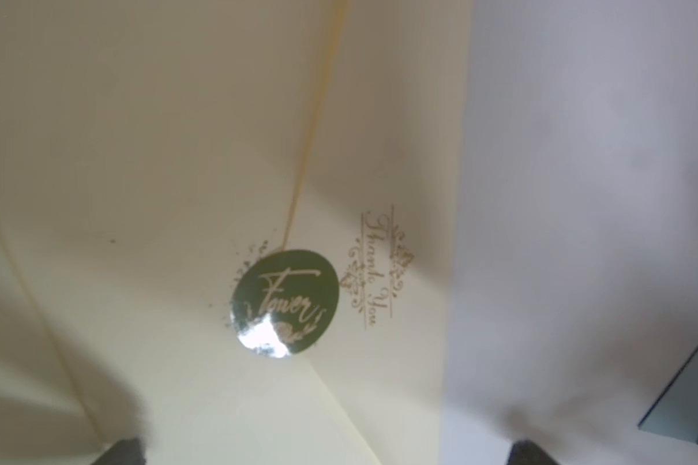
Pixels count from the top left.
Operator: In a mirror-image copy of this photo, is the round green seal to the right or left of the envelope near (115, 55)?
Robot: Left
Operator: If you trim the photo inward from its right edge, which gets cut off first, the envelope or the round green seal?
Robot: The round green seal
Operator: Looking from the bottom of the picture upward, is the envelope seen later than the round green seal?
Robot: Yes
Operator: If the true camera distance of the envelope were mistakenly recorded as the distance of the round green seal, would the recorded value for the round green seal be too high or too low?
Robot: Too low
